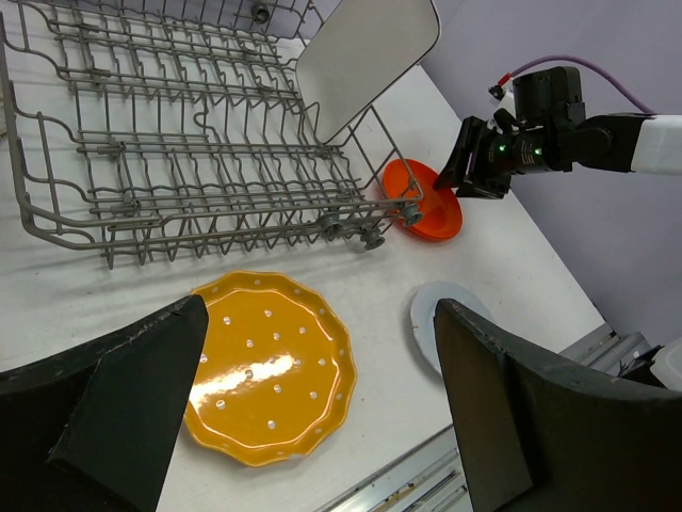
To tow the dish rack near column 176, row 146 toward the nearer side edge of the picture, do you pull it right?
no
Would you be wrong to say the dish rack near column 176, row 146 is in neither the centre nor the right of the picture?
no
